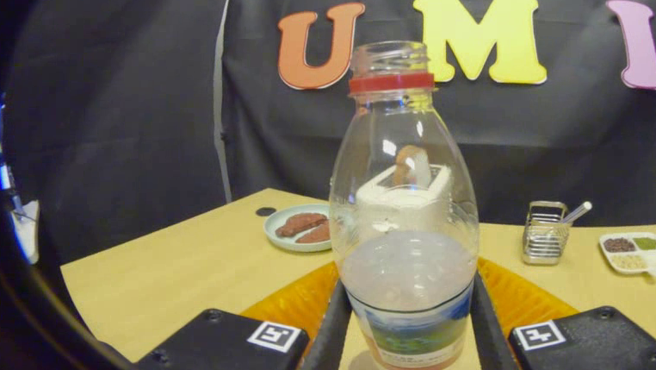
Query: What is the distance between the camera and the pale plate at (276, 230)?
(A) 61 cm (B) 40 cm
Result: A
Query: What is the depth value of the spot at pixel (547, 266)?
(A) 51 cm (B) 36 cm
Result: B
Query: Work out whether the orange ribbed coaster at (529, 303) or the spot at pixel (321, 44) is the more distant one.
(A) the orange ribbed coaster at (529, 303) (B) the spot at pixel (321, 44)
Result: B
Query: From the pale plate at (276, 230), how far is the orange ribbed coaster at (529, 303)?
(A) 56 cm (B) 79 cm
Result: A
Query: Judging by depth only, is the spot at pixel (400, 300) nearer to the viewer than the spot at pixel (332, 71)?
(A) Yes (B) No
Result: A
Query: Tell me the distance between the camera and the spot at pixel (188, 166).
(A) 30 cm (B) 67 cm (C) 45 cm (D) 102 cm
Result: D
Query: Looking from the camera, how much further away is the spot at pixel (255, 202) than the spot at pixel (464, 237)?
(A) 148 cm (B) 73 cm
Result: B
